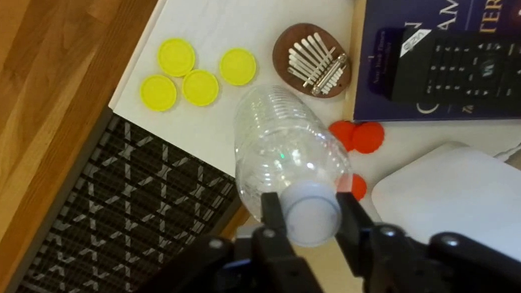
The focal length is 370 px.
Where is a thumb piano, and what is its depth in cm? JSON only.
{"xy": [312, 61], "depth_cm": 29.9}
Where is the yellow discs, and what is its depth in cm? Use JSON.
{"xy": [199, 87], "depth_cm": 31.9}
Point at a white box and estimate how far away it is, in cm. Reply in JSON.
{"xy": [465, 199], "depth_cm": 27.6}
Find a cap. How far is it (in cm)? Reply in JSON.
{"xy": [313, 223], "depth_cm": 15.8}
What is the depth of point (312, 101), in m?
0.330
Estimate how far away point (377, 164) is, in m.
0.361
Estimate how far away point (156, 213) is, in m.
1.142
